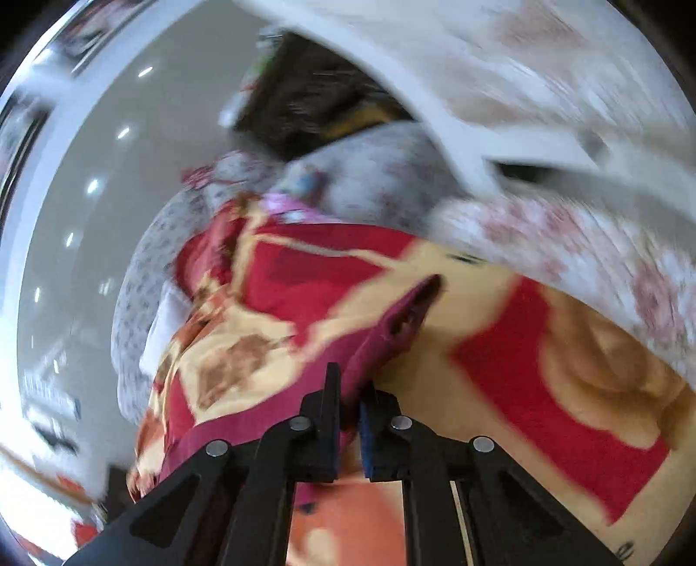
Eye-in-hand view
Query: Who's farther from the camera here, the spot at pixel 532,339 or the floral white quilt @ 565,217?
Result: the floral white quilt @ 565,217
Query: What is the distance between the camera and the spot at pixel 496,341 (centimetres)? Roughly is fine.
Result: 13 cm
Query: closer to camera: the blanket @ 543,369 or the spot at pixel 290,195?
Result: the blanket @ 543,369
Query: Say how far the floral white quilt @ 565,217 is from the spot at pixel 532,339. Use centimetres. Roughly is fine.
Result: 14 cm
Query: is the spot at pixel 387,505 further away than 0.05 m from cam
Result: yes
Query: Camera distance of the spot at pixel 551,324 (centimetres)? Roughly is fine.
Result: 12 cm
